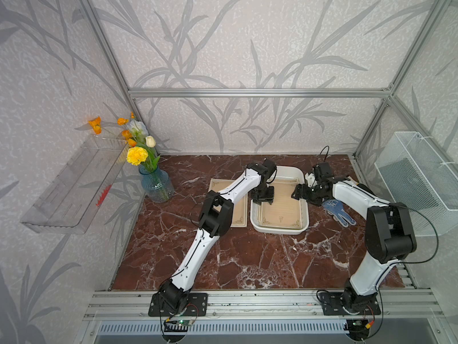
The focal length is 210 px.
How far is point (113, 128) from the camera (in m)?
0.899
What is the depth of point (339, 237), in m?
0.916
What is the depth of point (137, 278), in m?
0.817
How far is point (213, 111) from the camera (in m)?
1.066
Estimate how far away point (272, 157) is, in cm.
122.0
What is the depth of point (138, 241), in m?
0.905
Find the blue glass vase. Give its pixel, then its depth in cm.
(157, 186), 94.6 cm
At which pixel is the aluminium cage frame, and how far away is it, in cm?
(408, 303), 76.8 cm
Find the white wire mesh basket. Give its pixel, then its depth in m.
(409, 180), 0.866 m
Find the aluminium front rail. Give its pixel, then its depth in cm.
(103, 305), 76.7 cm
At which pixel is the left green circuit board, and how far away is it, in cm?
(181, 324), 71.3 cm
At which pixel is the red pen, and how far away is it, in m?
(106, 191), 0.683 m
